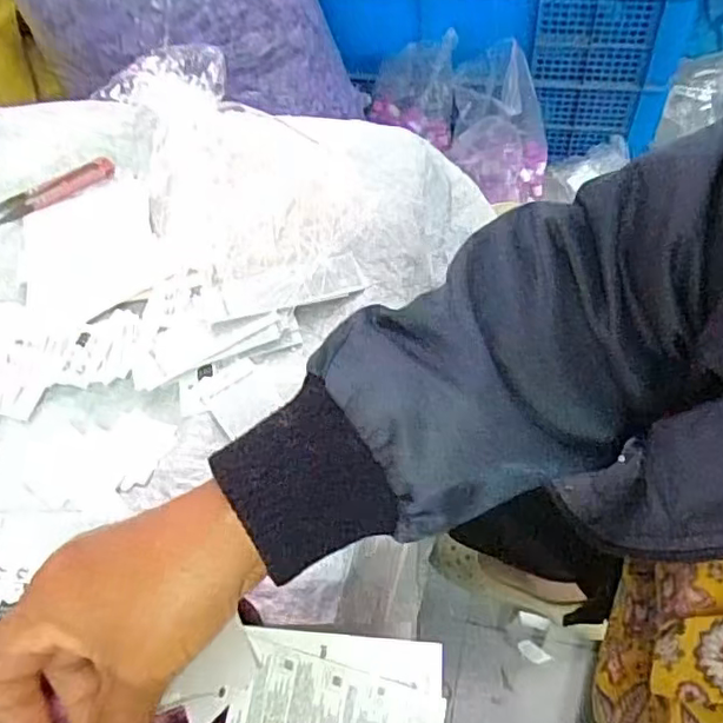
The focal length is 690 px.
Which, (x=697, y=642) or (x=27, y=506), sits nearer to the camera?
(x=697, y=642)

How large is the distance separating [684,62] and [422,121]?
627mm

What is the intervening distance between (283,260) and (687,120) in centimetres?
112.7

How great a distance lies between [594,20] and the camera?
1114mm

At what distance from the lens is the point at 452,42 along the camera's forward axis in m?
1.14

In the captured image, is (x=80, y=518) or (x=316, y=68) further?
(x=316, y=68)

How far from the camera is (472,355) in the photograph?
0.27m

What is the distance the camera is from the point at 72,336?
458 millimetres

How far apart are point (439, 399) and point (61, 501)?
0.25 meters

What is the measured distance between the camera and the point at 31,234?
535mm

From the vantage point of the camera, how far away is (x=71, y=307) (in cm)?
48.0

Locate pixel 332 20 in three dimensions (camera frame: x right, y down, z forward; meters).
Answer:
(-0.047, -0.560, 1.118)

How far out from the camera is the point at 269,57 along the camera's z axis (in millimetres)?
962

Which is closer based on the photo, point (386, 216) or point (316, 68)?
point (386, 216)

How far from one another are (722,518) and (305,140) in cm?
41.7

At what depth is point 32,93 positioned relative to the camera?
1.11 meters

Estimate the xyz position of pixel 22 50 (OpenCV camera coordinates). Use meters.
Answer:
(-0.513, -0.474, 1.054)

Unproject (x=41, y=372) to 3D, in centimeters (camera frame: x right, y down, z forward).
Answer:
(-20.5, 0.7, 45.3)

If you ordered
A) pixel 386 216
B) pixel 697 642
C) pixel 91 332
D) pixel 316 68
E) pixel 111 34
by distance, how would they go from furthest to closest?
1. pixel 316 68
2. pixel 111 34
3. pixel 386 216
4. pixel 91 332
5. pixel 697 642

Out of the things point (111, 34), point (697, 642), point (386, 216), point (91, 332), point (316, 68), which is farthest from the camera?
point (316, 68)

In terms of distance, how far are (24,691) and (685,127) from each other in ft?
4.55

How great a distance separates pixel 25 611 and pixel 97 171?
0.39 m

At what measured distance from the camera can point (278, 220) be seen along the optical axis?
1.606ft
